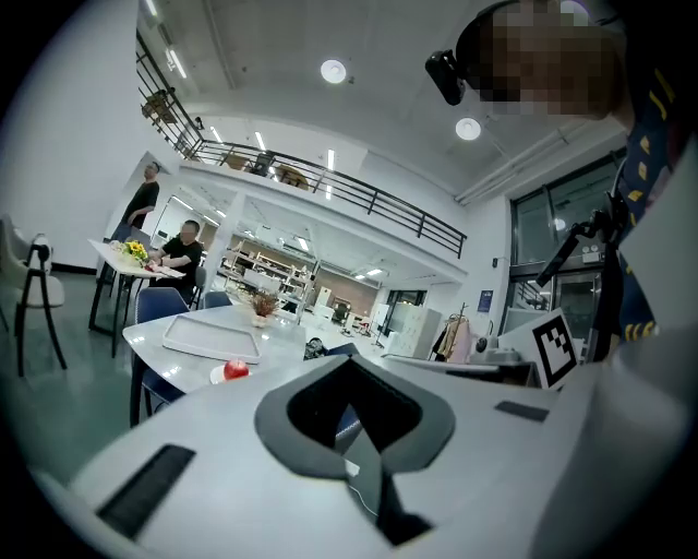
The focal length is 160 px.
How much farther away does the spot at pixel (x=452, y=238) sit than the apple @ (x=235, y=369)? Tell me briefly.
Close to 3.34 m.

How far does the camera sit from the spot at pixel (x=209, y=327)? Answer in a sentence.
That's 0.64 m.

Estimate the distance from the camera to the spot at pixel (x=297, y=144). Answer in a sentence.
The depth is 4.39 m.

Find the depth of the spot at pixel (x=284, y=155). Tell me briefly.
Approximately 3.21 m.

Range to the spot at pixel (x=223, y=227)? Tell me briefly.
Estimated at 2.77 m.

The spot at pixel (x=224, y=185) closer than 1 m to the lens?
no

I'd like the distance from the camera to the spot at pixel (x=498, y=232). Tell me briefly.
2.82 m from the camera.

